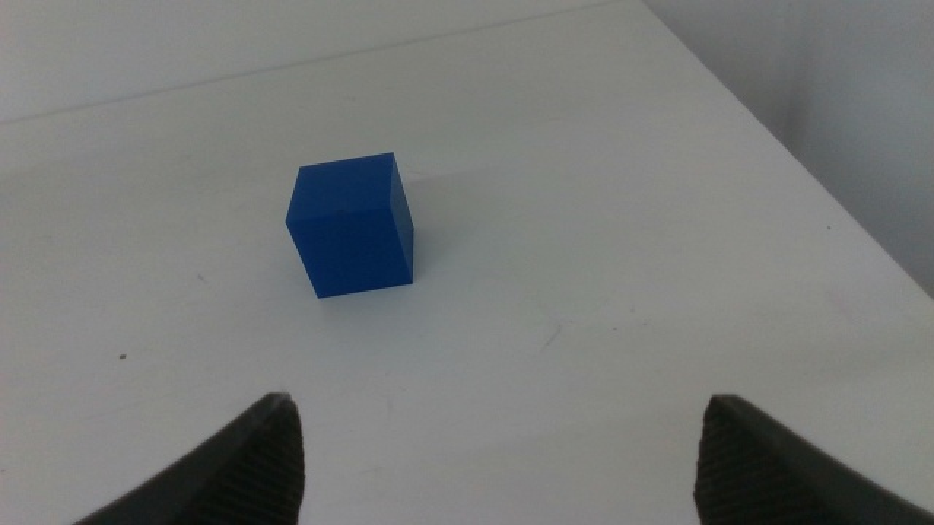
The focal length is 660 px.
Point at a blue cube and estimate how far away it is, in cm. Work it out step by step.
Pixel: (350, 226)
Opposite edges: (339, 160), (360, 291)
Size in pixels = sqrt((360 - 339)**2 + (291 - 160)**2) = 133 px
Real size ~ 6.9 cm
Distance from the camera = focal length * real size / size in pixels = 660 * 6.9 / 133 = 34.2 cm
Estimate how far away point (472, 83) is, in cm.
52.3
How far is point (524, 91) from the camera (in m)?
0.497
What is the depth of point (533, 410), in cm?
27.0
